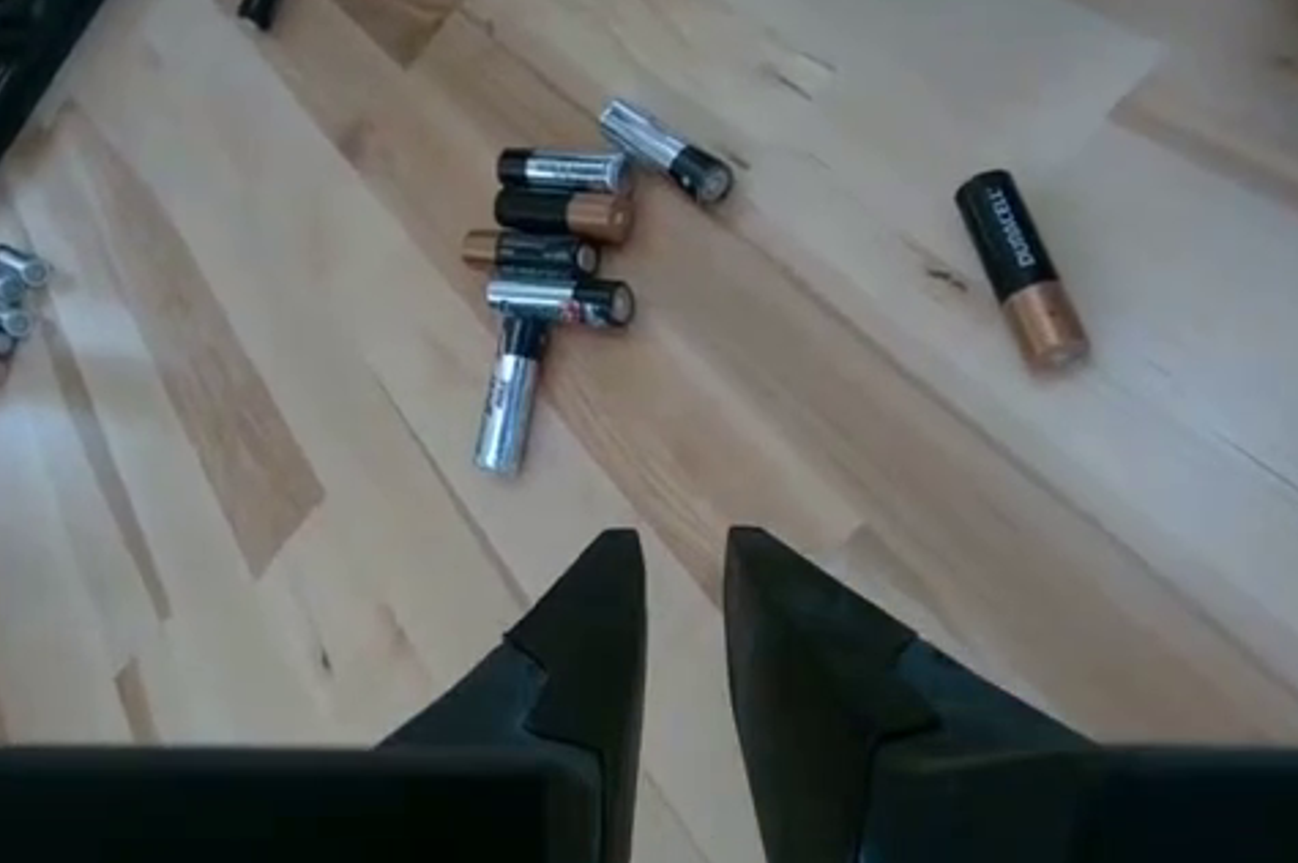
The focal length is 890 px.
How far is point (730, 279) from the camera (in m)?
0.256
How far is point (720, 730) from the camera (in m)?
0.226
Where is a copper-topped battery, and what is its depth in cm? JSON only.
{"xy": [594, 217], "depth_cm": 27.4}
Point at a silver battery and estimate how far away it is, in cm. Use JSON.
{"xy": [17, 260], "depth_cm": 48.9}
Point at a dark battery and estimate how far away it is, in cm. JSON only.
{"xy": [1045, 318], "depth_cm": 19.8}
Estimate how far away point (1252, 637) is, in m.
0.174
